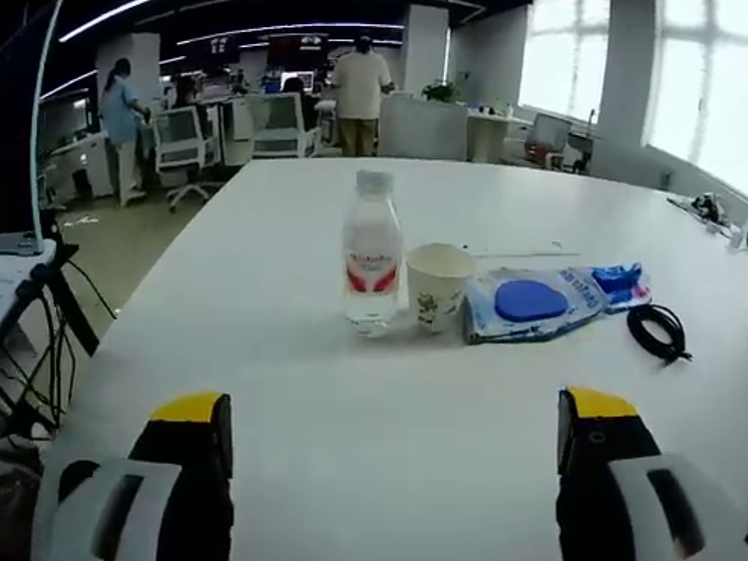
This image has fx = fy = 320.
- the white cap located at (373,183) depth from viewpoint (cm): 26
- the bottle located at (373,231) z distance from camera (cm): 27
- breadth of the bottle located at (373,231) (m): 0.05
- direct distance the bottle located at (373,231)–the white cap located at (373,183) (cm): 4
